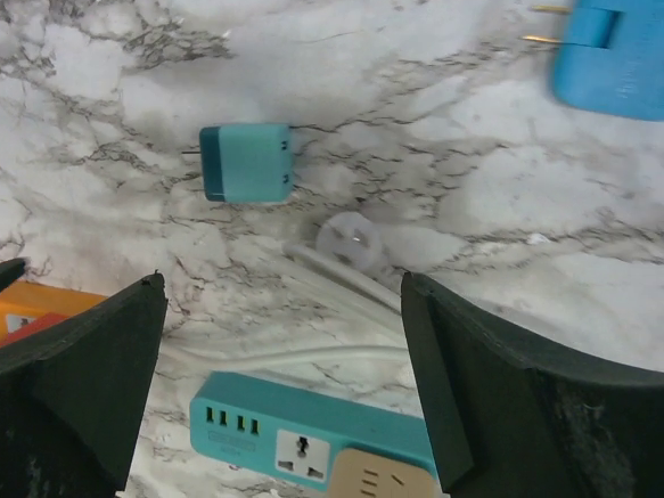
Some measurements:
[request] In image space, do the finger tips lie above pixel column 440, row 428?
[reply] Yes.
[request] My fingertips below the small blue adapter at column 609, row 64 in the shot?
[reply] Yes.
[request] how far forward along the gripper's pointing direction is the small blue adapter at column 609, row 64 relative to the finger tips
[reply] 9.1 cm.
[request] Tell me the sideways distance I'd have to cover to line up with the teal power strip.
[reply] Left by 0.9 cm.
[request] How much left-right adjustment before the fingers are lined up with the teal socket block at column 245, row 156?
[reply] Left by 2.4 cm.
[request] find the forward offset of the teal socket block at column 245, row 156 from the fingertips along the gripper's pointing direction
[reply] 9.8 cm.
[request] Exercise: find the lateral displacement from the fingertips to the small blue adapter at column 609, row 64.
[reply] Right by 13.6 cm.
